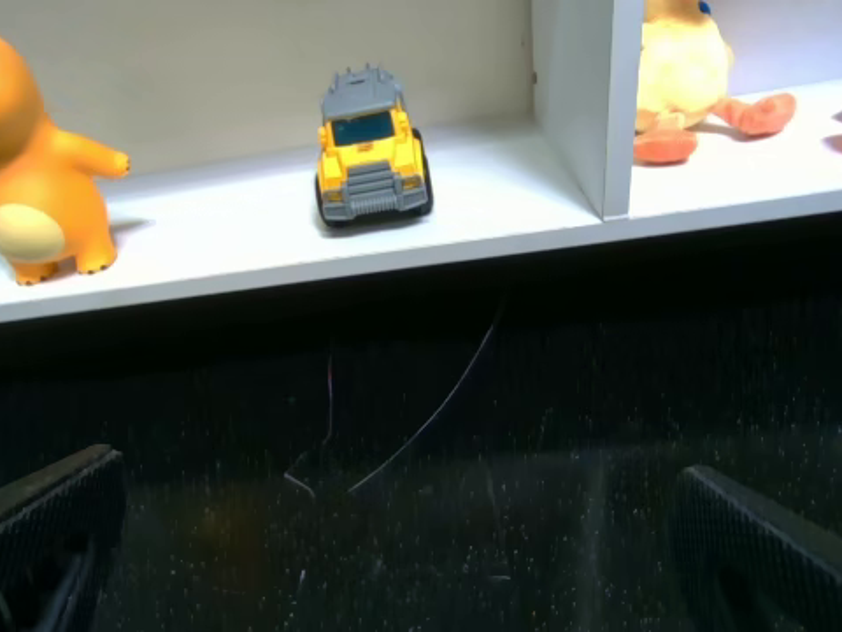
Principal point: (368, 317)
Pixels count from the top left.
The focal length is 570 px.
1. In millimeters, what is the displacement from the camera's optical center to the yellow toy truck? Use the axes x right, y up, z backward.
(3, 90, -305)
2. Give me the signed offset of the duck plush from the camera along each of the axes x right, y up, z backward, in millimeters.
(183, 141, -322)
